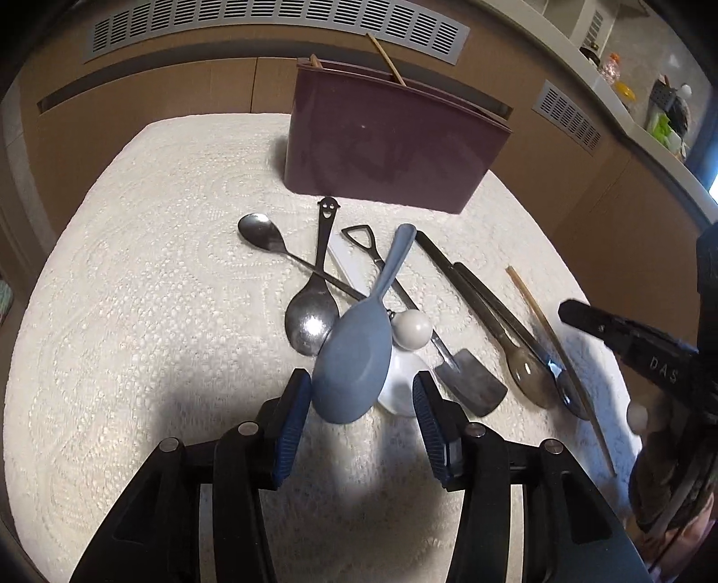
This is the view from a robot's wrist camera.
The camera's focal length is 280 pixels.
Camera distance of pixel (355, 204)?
Roughly 22.0 cm.
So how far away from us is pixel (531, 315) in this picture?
Roughly 20.0 cm.
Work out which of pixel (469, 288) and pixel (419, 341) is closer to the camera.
Pixel (419, 341).
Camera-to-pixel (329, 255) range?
Roughly 17.7 cm.
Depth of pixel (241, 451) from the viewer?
Roughly 6.3 cm.
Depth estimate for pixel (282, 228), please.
Roughly 18.0 cm.
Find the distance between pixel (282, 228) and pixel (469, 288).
Roughly 14.0 cm.
